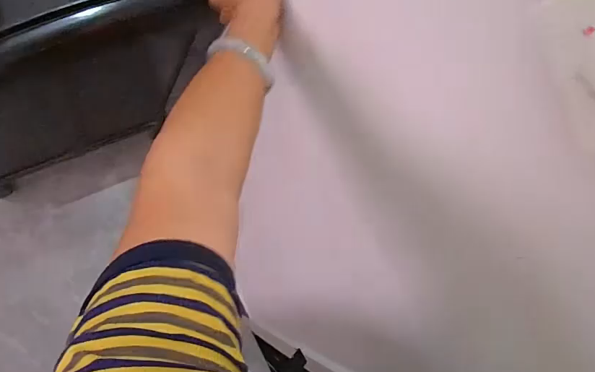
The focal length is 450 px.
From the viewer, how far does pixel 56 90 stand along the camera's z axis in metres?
0.61

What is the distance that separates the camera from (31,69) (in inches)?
21.12

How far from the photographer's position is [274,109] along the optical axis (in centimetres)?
56.6

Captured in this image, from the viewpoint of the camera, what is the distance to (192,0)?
1.765 ft

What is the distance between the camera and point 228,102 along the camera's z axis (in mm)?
340

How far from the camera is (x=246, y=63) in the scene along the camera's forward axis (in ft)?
1.24

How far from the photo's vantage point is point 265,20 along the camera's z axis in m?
0.44

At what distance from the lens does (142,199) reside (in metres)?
0.29

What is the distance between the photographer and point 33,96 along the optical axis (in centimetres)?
59.3
